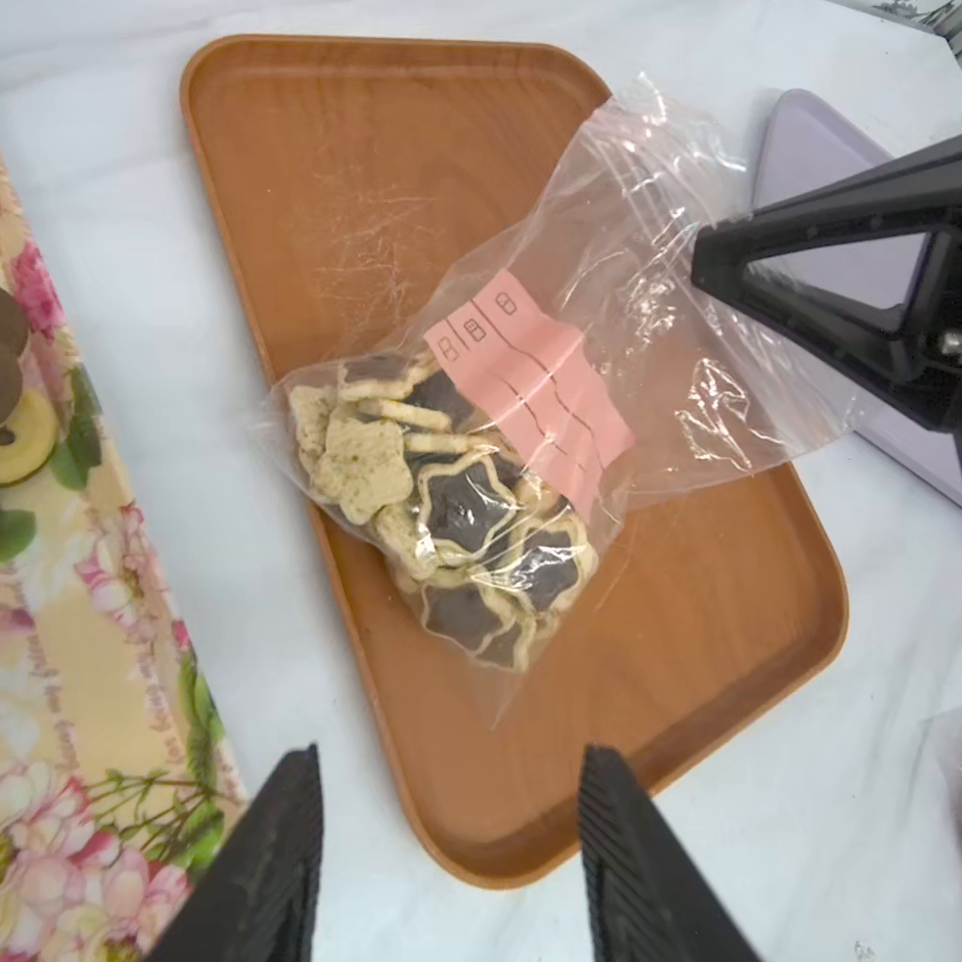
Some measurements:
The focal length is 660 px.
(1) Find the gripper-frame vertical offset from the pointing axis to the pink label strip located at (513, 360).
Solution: Up by 14 mm.
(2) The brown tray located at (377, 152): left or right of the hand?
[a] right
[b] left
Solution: [b]
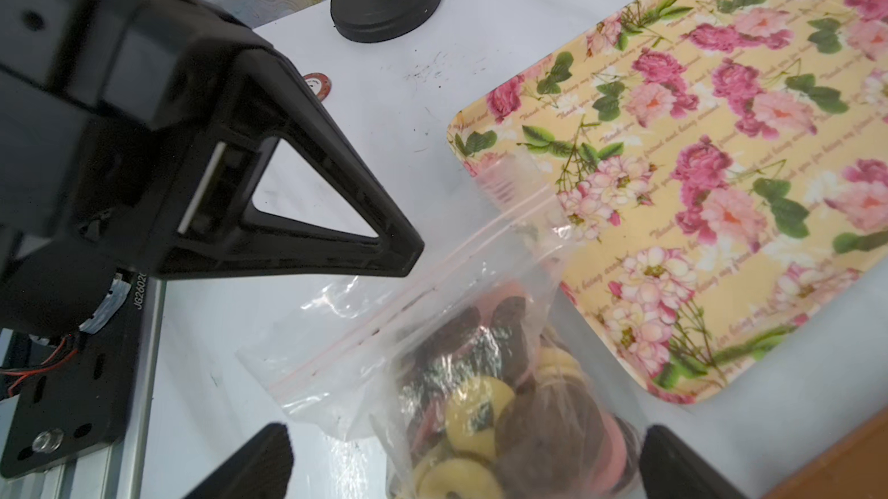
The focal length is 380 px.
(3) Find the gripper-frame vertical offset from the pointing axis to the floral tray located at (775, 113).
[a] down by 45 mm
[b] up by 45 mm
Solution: [b]
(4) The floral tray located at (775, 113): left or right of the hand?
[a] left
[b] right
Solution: [b]
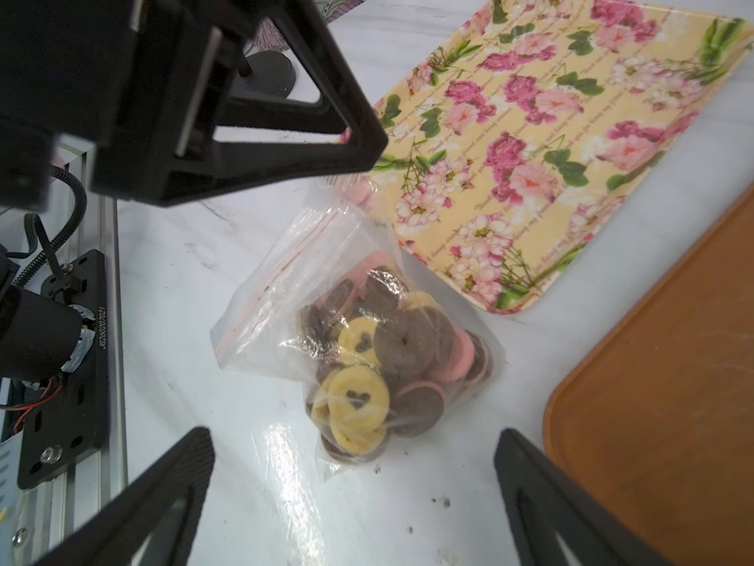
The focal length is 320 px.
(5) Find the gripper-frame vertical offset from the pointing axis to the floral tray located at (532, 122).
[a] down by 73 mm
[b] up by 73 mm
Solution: [b]
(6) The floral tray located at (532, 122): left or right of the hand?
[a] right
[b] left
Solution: [a]
